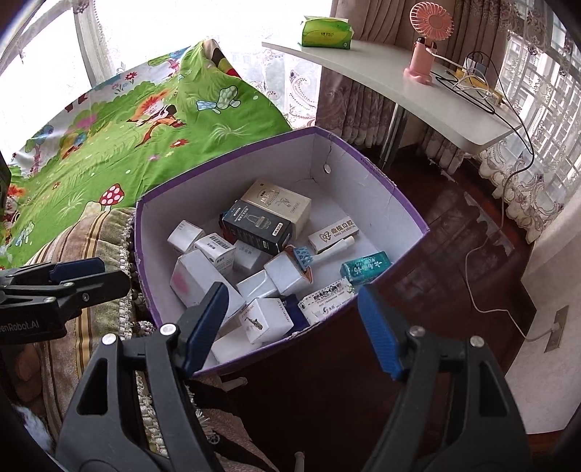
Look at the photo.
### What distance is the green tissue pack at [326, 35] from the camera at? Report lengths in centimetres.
Approx. 40.7 centimeters.

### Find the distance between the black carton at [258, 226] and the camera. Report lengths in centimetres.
Approx. 27.2 centimeters.

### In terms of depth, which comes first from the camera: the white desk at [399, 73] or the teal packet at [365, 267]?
The teal packet.

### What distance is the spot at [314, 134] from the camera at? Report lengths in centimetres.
Approx. 34.4 centimeters.

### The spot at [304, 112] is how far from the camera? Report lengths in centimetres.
Approx. 101.0 centimeters.

